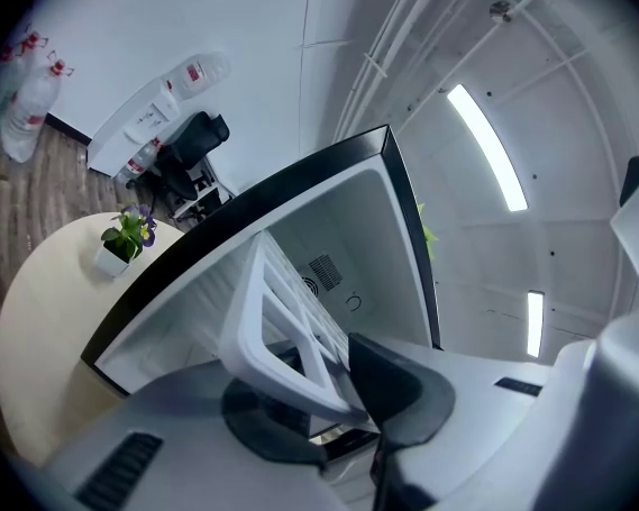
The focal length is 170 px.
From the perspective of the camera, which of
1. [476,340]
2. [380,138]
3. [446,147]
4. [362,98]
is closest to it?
[380,138]

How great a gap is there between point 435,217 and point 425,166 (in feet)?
3.64

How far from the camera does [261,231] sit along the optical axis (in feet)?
0.42

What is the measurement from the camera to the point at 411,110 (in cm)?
207.3

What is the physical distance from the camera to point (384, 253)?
0.23m

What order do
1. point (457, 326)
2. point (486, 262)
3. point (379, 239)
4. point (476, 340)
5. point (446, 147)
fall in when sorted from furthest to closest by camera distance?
point (457, 326), point (476, 340), point (486, 262), point (446, 147), point (379, 239)

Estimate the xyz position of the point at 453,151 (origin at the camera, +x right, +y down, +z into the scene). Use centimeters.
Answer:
(204.1, -163.7, 192.5)

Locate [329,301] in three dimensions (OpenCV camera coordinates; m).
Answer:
(0.024, 0.115, 0.413)

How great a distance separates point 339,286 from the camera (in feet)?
1.34

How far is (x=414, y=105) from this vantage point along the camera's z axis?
194.5cm

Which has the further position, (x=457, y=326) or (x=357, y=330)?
(x=457, y=326)

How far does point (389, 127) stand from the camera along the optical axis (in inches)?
4.80

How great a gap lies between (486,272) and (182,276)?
4.17m

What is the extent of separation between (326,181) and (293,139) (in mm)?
3321

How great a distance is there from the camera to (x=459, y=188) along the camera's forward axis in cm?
220.8

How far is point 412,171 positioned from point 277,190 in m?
3.80

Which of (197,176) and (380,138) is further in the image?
(197,176)

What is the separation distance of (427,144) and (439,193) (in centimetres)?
95.5

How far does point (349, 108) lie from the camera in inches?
78.44

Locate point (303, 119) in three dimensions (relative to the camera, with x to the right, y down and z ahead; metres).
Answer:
(-0.287, -2.197, 2.317)

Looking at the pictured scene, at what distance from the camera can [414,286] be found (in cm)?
19.6

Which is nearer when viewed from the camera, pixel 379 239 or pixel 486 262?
pixel 379 239

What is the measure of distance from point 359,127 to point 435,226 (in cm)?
259.8
